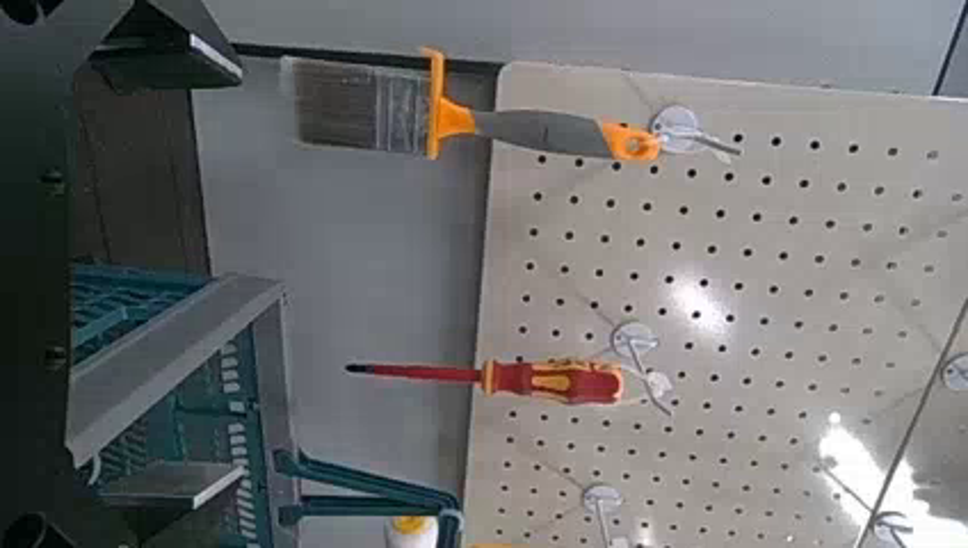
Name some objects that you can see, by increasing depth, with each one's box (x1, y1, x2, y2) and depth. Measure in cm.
orange gray paintbrush: [281, 48, 662, 160], 29.3 cm
orange gray paintbrush: [347, 361, 623, 404], 34.7 cm
metal pegboard hook: [651, 105, 742, 164], 36.9 cm
white pegboard: [466, 64, 968, 548], 40.9 cm
metal pegboard hook: [610, 322, 671, 418], 42.8 cm
metal pegboard hook: [582, 484, 623, 548], 48.9 cm

